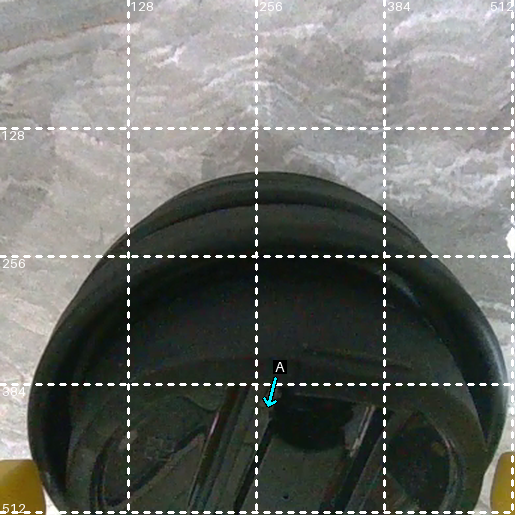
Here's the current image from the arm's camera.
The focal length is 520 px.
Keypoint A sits 1 inch from the gripper's fingertips.
